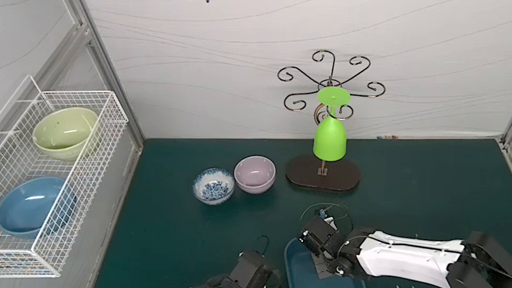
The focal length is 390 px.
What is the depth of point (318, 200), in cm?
111.3
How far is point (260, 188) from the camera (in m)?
1.05
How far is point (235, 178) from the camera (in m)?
1.06
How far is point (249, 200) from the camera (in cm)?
108.2
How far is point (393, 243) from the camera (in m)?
0.62
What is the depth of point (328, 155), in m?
0.97
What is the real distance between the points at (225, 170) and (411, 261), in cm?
65.9
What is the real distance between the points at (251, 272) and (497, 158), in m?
0.92
